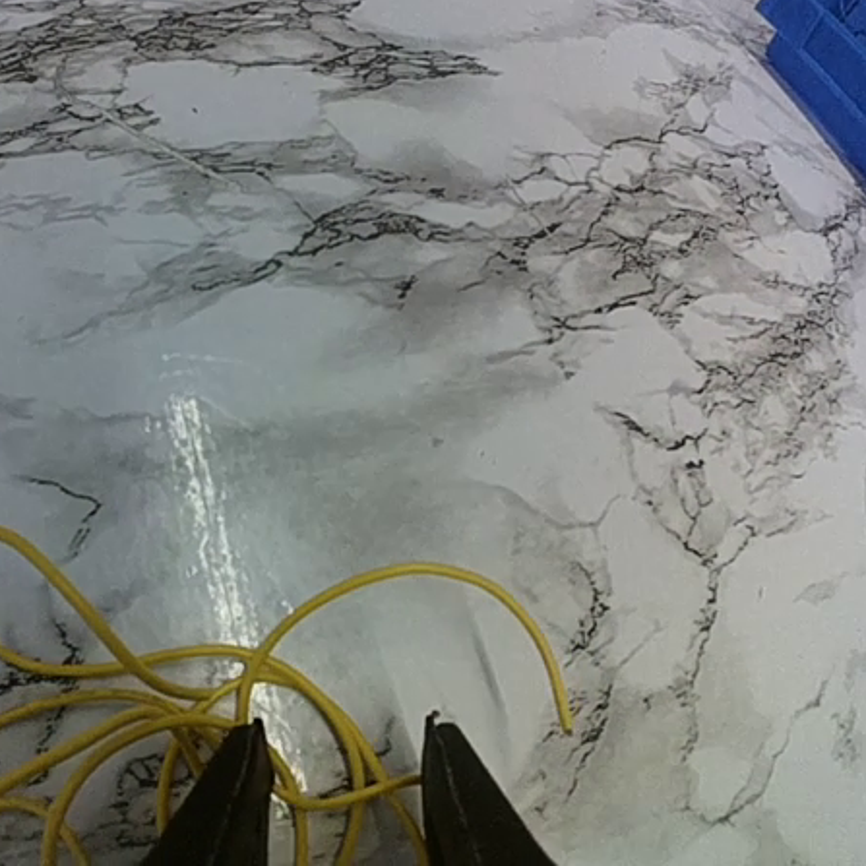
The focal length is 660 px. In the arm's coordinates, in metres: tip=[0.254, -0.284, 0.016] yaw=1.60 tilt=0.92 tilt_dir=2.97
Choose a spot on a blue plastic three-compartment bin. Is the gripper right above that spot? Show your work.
Blue plastic three-compartment bin: at (859, 47)
Going straight down, the gripper lands at: (331, 752)
Error right in the image ~ 0.286 m
Error up in the image ~ 0.295 m
Image right, in the arm's axes = (cos(yaw), sin(yaw)) = (cos(1.60), sin(1.60)) = (-0.029, 1.000)
Image up, in the arm's axes = (-sin(yaw), cos(yaw)) = (-1.000, -0.029)
Move = error right * image right + error up * image up = 0.286 * (-0.029, 1.000) + 0.295 * (-1.000, -0.029) = (-0.303, 0.277) m
Goal = tip + move = (0.254, -0.284) + (-0.303, 0.277) = (-0.049, -0.007) m
Length of the move = sqrt((-0.303)**2 + 0.277**2) = 0.411 m
Lined up (within 0.02 m)? 0.411 >= 0.02, so no
